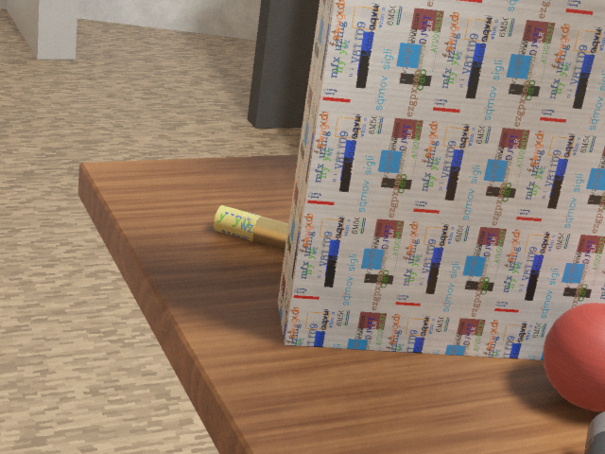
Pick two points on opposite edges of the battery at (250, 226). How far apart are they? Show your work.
Actual size ~ 1.7 cm
Edge pixels: (247, 239), (254, 215)
Apparent size = sqrt((254 - 247)**2 + (239 - 215)**2) = 25 px
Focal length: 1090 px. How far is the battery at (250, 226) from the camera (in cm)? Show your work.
Distance = focal length * actual size / apparent size = 1090 * 1.7 / 25 = 74.1 cm
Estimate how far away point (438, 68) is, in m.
0.571
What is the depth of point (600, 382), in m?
0.586
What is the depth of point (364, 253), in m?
0.614
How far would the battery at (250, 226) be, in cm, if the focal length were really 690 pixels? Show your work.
Distance = focal length * actual size / apparent size = 690 * 1.7 / 25 = 46.9 cm
